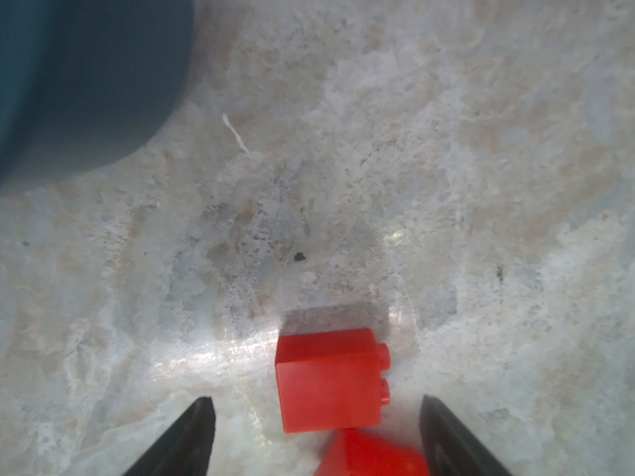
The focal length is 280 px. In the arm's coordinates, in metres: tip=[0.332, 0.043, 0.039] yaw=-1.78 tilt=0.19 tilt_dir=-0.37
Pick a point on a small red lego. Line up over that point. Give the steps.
Small red lego: at (330, 379)
Spot straight below the gripper: (313, 388)
Error right in the picture ≈ 0.006 m
Error up in the picture ≈ 0.003 m
Picture right, in the arm's axes = (cos(yaw), sin(yaw)) = (cos(-1.78), sin(-1.78)) = (-0.208, -0.978)
Picture up, in the arm's axes = (-sin(yaw), cos(yaw)) = (0.978, -0.208)
Move = error right * picture right + error up * picture up = 0.006 * (-0.208, -0.978) + 0.003 * (0.978, -0.208) = (0.002, -0.006) m
New position = tip + move = (0.332, 0.043) + (0.002, -0.006) = (0.334, 0.037) m
Distance to move = sqrt(0.002^2 + (-0.006)^2) = 0.006 m
Already lined up (within 0.02 m)? 0.006 < 0.02, so yes
